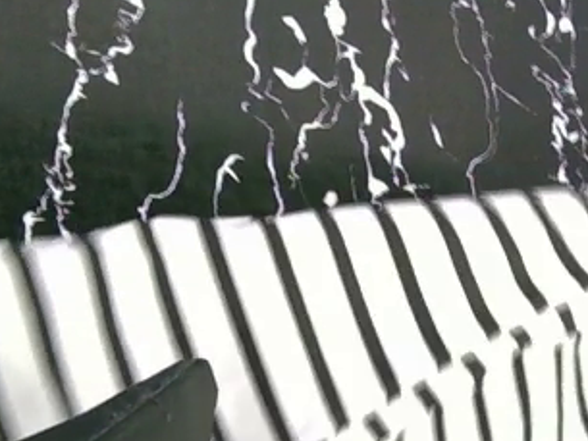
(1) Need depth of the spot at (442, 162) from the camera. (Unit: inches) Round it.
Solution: 12 inches
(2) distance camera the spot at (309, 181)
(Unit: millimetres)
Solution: 278 millimetres
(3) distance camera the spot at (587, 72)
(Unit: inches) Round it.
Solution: 14 inches
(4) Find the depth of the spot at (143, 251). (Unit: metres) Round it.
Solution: 0.24 metres
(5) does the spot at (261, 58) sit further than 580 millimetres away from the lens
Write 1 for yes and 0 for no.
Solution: 0
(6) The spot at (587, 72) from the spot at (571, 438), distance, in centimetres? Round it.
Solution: 18 centimetres
